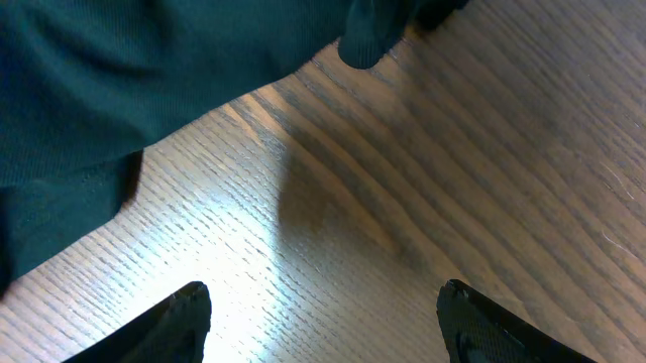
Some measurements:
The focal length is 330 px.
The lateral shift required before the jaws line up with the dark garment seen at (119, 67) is 7 cm left.
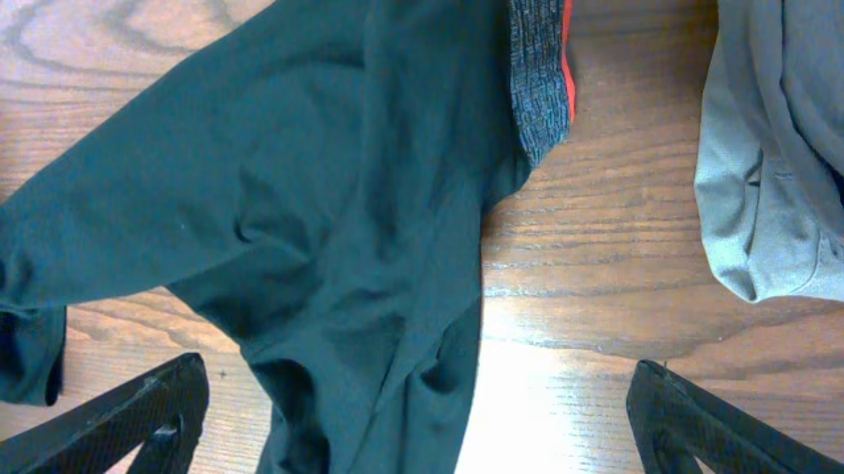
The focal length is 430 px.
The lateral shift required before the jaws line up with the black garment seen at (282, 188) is 9 cm left.
